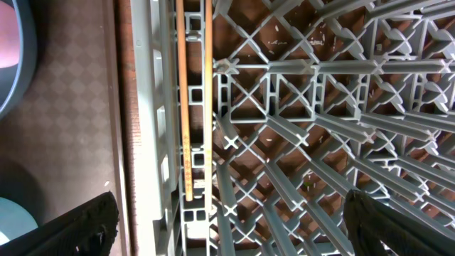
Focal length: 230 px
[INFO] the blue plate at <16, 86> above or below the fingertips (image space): Above.
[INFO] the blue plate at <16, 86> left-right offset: Left: 164 millimeters.
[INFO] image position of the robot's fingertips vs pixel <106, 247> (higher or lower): Higher.
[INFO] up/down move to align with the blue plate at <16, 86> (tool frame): Up: 26 millimeters.
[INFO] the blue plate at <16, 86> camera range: 178 millimeters.
